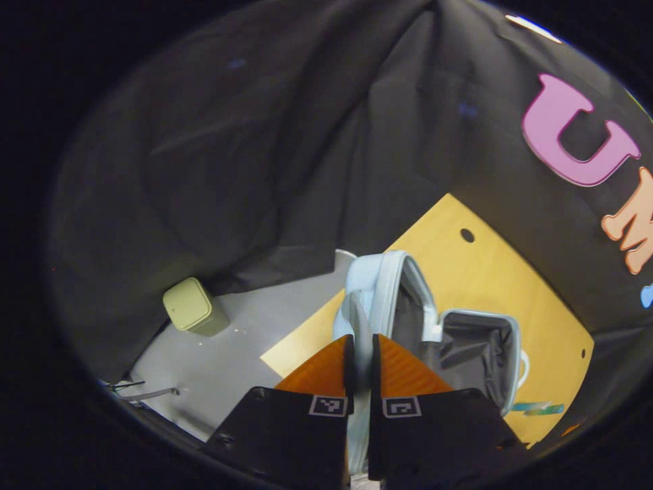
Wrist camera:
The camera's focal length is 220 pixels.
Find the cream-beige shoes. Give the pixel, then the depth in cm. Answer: The camera can't see the cream-beige shoes from here.
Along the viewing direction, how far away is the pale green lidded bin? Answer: 69.1 cm
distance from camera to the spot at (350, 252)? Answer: 121.3 cm
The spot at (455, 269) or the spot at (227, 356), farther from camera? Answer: the spot at (227, 356)
